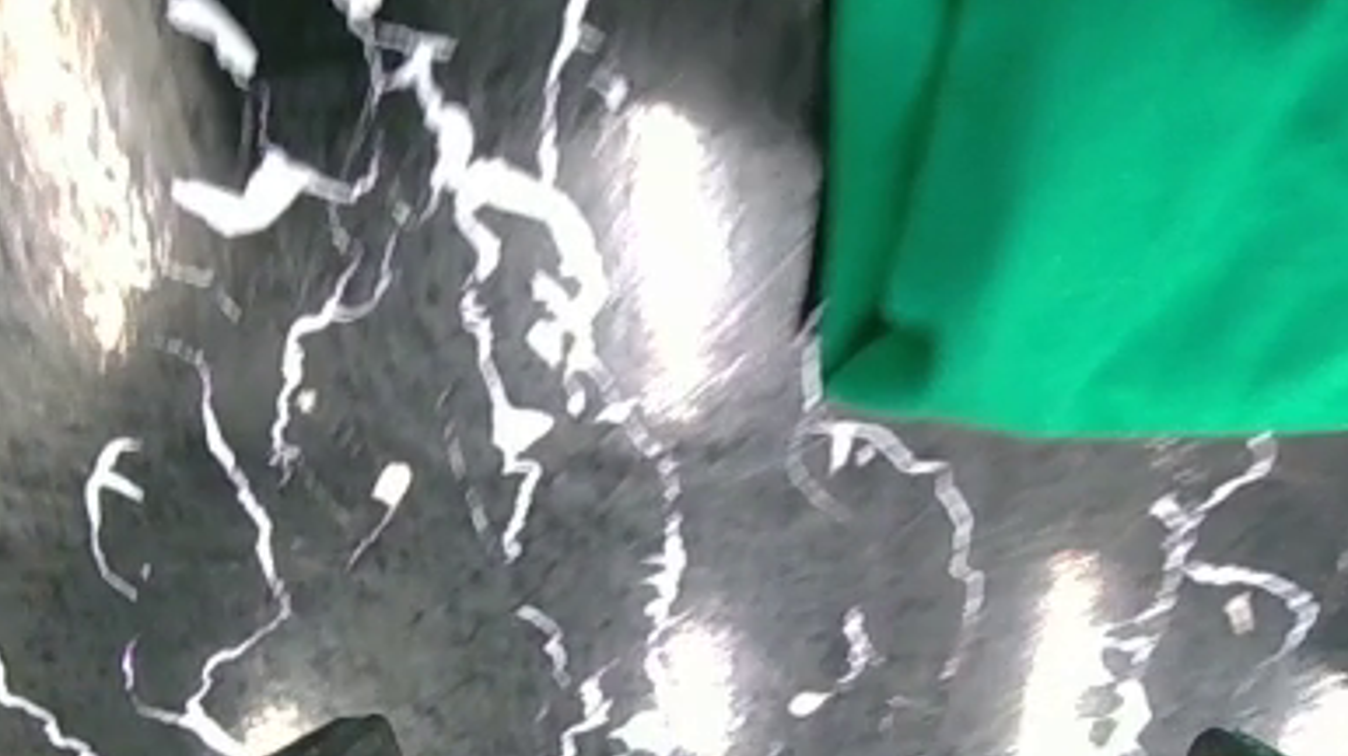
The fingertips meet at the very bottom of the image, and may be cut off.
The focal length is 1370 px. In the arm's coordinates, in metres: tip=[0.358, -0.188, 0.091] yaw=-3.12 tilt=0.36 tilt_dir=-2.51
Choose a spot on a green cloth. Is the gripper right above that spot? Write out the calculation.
Green cloth: at (1318, 68)
Where the gripper would land: (654, 387)
Gap right in the image ≈ 0.089 m
Gap up in the image ≈ 0.048 m
Image right, in the arm's axes = (cos(yaw), sin(yaw)) = (cos(-3.12), sin(-3.12)) = (-1.000, -0.022)
Image up, in the arm's axes = (-sin(yaw), cos(yaw)) = (0.022, -1.000)
Move = gap right × image right + gap up × image up = 0.089 × (-1.000, -0.022) + 0.048 × (0.022, -1.000) = (-0.088, -0.050) m
Goal = tip + move = (0.358, -0.188) + (-0.088, -0.050) = (0.270, -0.238) m
Length of the move = √((-0.088)² + (-0.050)²) = 0.101 m
Lined up (within 0.02 m)? 0.101 ≥ 0.02, so no
